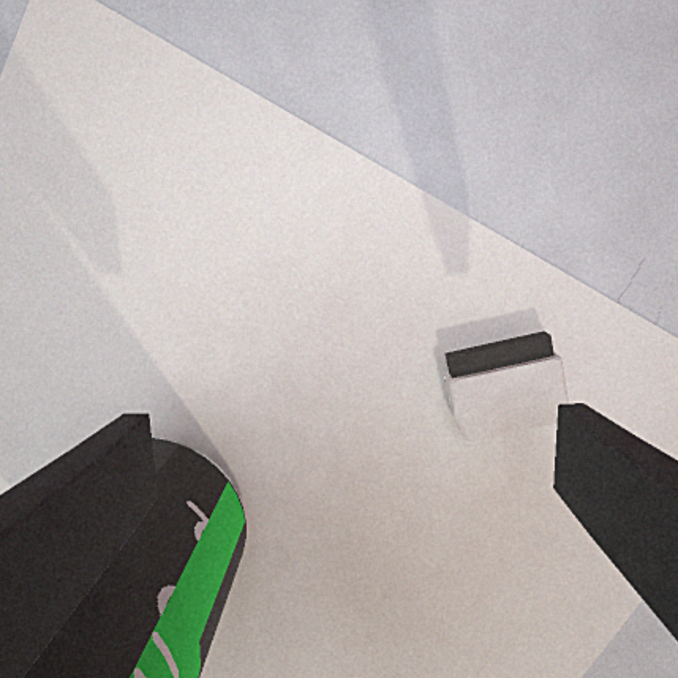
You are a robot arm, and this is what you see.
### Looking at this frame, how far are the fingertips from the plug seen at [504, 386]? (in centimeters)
5.9 centimeters

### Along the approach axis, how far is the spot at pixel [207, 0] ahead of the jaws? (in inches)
1.9 inches

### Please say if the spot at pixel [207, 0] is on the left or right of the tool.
left

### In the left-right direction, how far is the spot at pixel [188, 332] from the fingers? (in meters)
left: 0.054 meters

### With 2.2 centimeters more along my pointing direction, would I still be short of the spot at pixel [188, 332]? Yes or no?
yes

